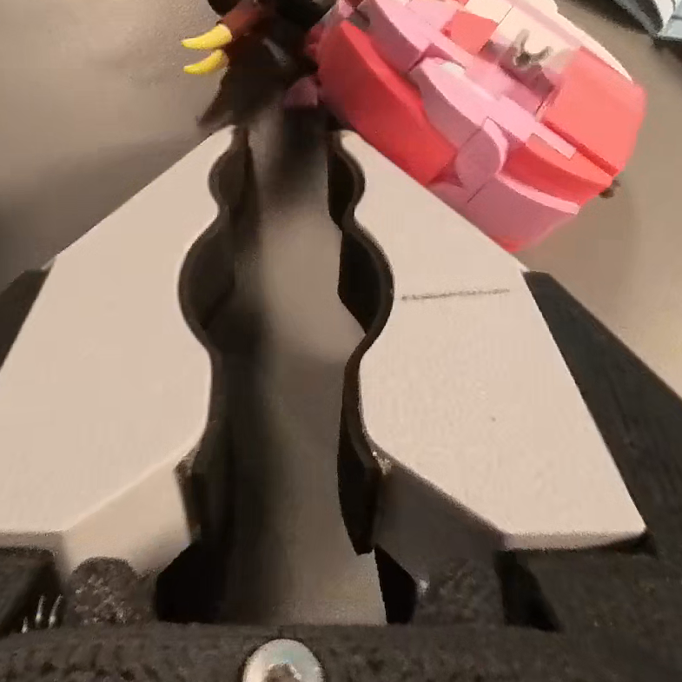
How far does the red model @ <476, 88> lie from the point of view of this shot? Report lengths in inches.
Roughly 4.7 in
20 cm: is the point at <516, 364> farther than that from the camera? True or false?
False
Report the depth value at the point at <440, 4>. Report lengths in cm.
Roughly 12.4 cm
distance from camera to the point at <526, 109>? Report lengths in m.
Roughly 0.123 m
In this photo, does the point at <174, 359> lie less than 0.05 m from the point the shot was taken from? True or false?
False
